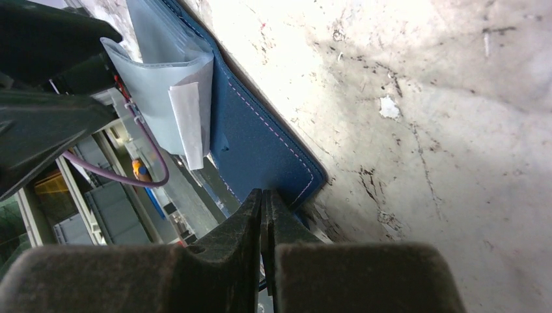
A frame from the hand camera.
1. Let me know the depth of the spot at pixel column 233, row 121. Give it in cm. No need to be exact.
14 cm
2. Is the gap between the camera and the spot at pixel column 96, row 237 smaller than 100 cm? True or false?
false
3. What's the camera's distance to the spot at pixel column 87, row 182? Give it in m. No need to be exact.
2.19 m
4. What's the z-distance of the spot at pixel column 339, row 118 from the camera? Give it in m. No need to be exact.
0.09 m
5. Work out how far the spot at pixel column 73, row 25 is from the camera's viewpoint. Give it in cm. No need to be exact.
15 cm
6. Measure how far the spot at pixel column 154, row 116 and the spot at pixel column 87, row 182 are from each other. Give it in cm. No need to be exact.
250 cm
